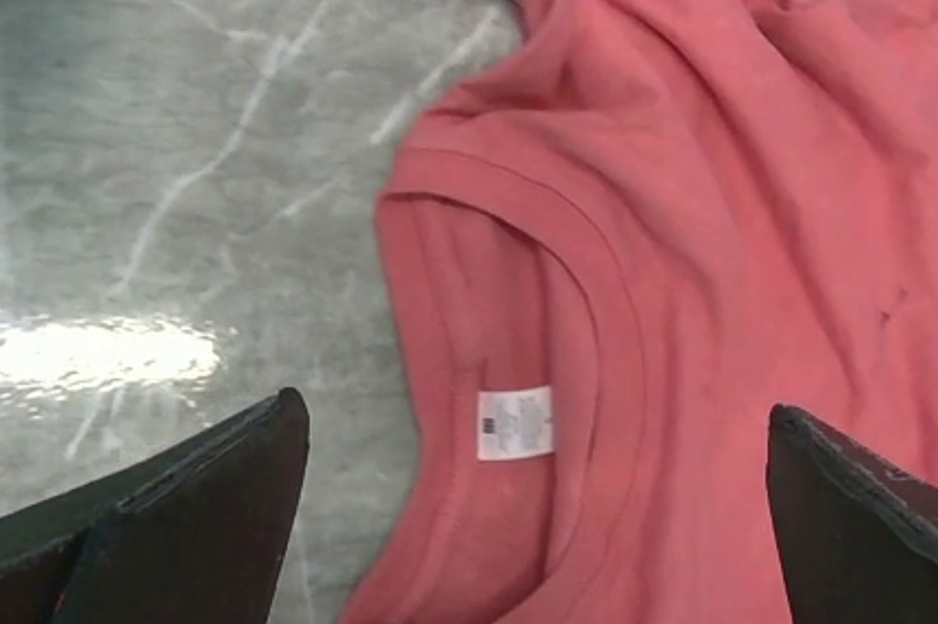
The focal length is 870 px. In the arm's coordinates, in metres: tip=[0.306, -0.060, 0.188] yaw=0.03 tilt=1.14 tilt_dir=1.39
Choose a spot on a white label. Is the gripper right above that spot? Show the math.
White label: at (514, 421)
Spot straight below the gripper: (351, 462)
Error right in the image: about 0.060 m
Error up in the image: about 0.016 m
Image right, in the arm's axes = (cos(yaw), sin(yaw)) = (cos(0.03), sin(0.03)) = (1.000, 0.030)
Image up, in the arm's axes = (-sin(yaw), cos(yaw)) = (-0.030, 1.000)
Move = error right * image right + error up * image up = 0.060 * (1.000, 0.030) + 0.016 * (-0.030, 1.000) = (0.060, 0.018) m
New position = tip + move = (0.306, -0.060) + (0.060, 0.018) = (0.366, -0.042) m
Distance to move = sqrt(0.060^2 + 0.018^2) = 0.063 m
Lined up (within 0.02 m)? 0.063 >= 0.02, so no
